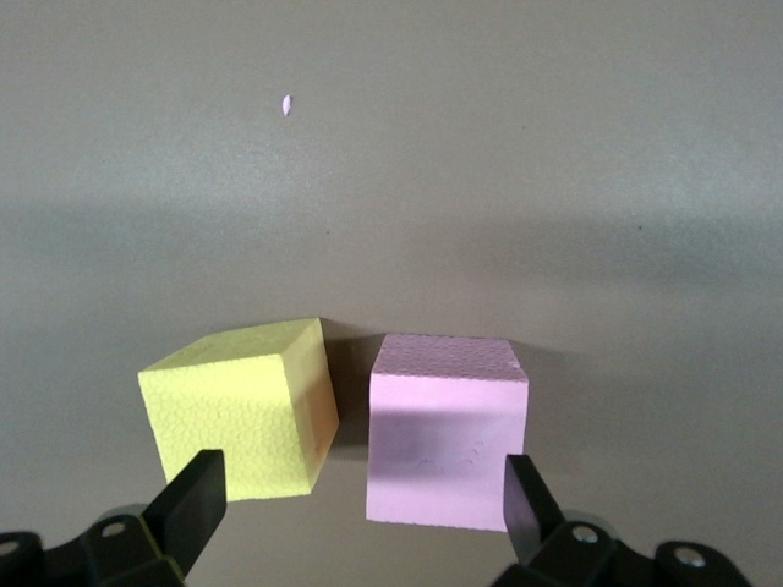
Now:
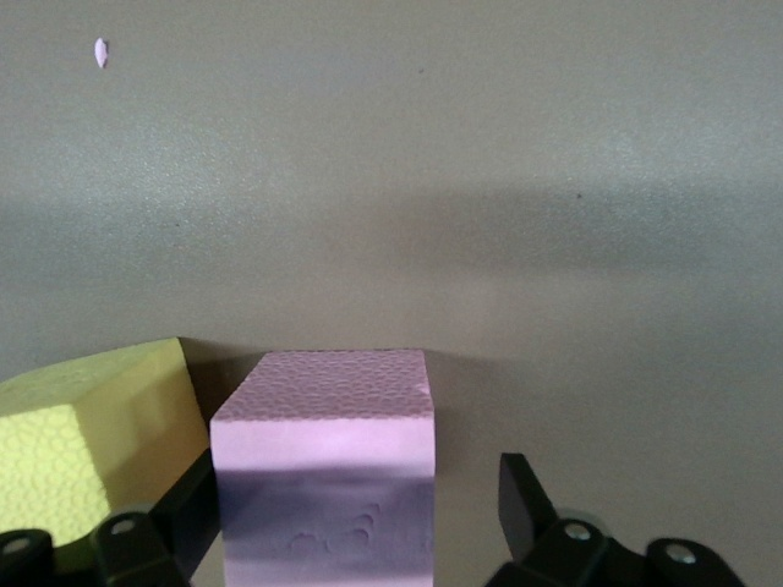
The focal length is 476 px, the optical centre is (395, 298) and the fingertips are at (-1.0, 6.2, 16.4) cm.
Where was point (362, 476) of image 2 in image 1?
[473, 421]
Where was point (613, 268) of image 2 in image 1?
[664, 285]
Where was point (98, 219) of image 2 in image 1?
[270, 225]
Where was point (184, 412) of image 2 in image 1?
[322, 372]
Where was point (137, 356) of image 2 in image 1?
[299, 328]
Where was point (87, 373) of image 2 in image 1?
[267, 337]
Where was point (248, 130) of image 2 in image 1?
[387, 164]
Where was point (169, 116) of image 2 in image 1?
[330, 152]
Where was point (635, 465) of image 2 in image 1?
[672, 446]
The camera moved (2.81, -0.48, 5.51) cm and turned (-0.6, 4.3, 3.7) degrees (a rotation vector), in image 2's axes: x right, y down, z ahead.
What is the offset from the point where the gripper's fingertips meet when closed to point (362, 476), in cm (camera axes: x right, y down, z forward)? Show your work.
In image 1: (473, 421)
Lens distortion: small
Corrected for the turn = (473, 421) rotated by (0.6, -4.3, -3.7) degrees = (444, 410)
Parallax in x = 444 - 362 = 82 px
Pixels from centre = 444 - 395 = 49 px
Depth = (focal length · move right - pixels from centre · move ahead) / parallax = (476 · 2.81 - 49 · 5.51) / 82 = (1337.56 - 269.99) / 82 = 1067.57 / 82 = 13.0 cm
Right of the camera = (x - centre x) · depth / focal length = (362 - 395) · 13.0 / 476 = -0.9 cm
Down from the camera = (y - centre y) · depth / focal length = (476 - 298) · 13.0 / 476 = 4.9 cm
From the fingertips = (right, down, depth) - fingertips = (-0.9, 4.9, 13.0) - (-1.0, 6.2, 16.4) = (0.1, -1.3, -3.4) cm
Between the fingers? maybe
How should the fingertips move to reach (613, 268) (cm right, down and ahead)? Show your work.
In image 1: (664, 285)
Lens distortion: small
Corrected for the turn = (664, 285) rotated by (0.6, -4.3, -3.7) degrees = (617, 265)
Parallax in x = 617 - 613 = 4 px, too small to triangulate
Depth ≈ 17.7 cm
Right of the camera = (x - centre x) · depth / focal length = (613 - 395) · 17.7 / 476 = 8.1 cm
Down from the camera = (y - centre y) · depth / focal length = (268 - 298) · 17.7 / 476 = -1.1 cm
From the fingertips = (right, down, depth) - fingertips = (8.1, -1.1, 17.7) - (-1.0, 6.2, 16.4) = (9.1, -7.3, 1.3) cm
Between the fingers? no
